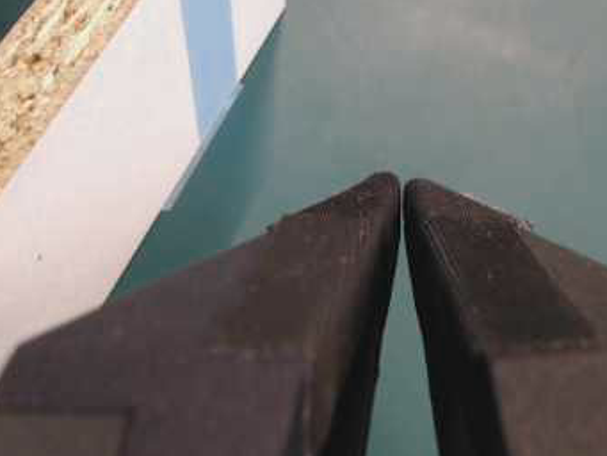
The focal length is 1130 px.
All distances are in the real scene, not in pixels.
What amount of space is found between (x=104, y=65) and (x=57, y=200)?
0.022 metres

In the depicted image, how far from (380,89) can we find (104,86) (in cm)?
7.5

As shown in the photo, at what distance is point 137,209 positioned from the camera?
0.210m

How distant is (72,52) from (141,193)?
0.129ft

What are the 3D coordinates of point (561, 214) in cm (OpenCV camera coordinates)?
(5.0, -0.3, 22.0)

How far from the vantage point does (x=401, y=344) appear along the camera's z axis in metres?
0.205

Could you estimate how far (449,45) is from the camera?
0.244m

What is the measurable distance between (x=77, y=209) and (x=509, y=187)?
3.39 inches

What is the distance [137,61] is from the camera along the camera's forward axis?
0.617 feet

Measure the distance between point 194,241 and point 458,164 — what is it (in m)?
0.055

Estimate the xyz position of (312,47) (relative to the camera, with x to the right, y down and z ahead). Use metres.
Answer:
(0.002, -0.039, 0.244)

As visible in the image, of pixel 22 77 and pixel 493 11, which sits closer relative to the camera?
pixel 22 77

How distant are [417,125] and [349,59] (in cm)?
2.2

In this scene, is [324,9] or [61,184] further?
[324,9]

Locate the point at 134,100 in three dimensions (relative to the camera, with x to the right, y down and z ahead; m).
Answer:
(-0.028, -0.021, 0.192)

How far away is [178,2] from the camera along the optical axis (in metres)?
0.194

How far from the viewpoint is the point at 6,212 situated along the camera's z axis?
0.542 feet

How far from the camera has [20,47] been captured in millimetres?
176

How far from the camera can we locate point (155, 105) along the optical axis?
0.659ft

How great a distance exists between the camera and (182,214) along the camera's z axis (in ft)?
0.720
